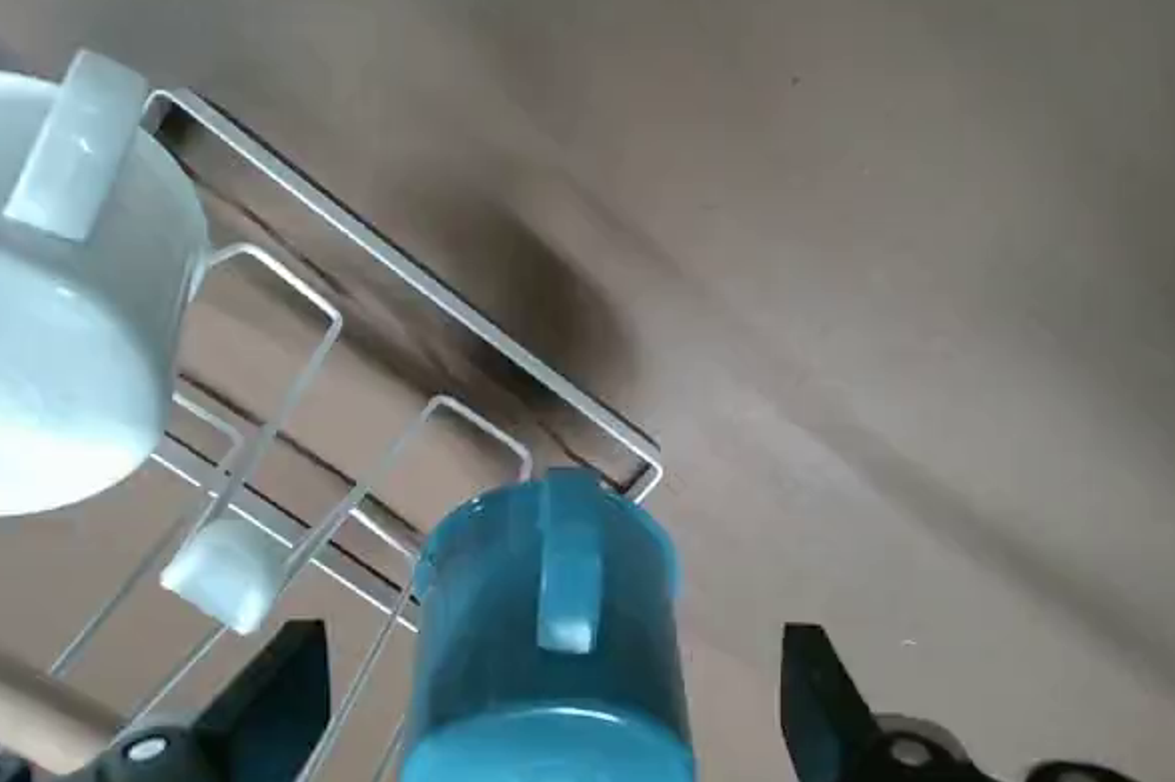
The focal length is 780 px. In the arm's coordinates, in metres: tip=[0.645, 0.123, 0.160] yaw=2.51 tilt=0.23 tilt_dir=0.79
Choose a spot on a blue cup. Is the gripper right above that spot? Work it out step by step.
Blue cup: at (549, 675)
Where the gripper would land: (562, 614)
Gap right in the picture ≈ -0.002 m
Gap up in the picture ≈ -0.010 m
Picture right, in the arm's axes = (cos(yaw), sin(yaw)) = (cos(2.51), sin(2.51)) = (-0.807, 0.590)
Picture up, in the arm's axes = (-sin(yaw), cos(yaw)) = (-0.590, -0.807)
Move = gap right × picture right + gap up × picture up = -0.002 × (-0.807, 0.590) + (-0.010) × (-0.590, -0.807) = (0.008, 0.007) m
Goal = tip + move = (0.645, 0.123) + (0.008, 0.007) = (0.653, 0.130) m
Distance to move = √(0.008² + 0.007²) = 0.011 m
Lined up (within 0.02 m)? 0.011 < 0.02, so yes
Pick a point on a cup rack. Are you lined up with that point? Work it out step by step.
Cup rack: at (421, 281)
Where the gripper would land: (562, 614)
Gap right in the picture ≈ -0.068 m
Gap up in the picture ≈ 0.036 m
Picture right, in the arm's axes = (cos(yaw), sin(yaw)) = (cos(2.51), sin(2.51)) = (-0.807, 0.590)
Picture up, in the arm's axes = (-sin(yaw), cos(yaw)) = (-0.590, -0.807)
Move = gap right × picture right + gap up × picture up = -0.068 × (-0.807, 0.590) + 0.036 × (-0.590, -0.807) = (0.034, -0.069) m
Goal = tip + move = (0.645, 0.123) + (0.034, -0.069) = (0.679, 0.054) m
Distance to move = √(0.034² + (-0.069)²) = 0.077 m
Lined up (within 0.02 m)? 0.077 ≥ 0.02, so no
